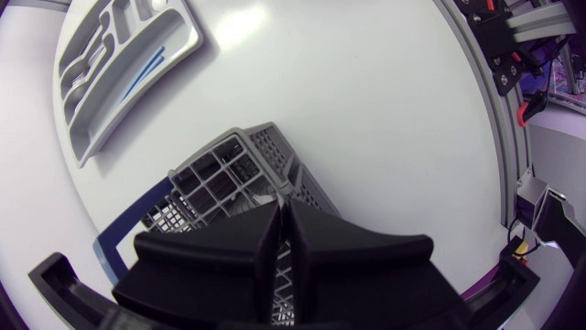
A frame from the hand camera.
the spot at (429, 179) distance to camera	9.2 inches
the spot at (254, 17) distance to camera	8.8 inches
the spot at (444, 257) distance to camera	10.0 inches
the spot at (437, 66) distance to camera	8.0 inches
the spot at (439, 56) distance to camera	7.9 inches
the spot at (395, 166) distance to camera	9.4 inches
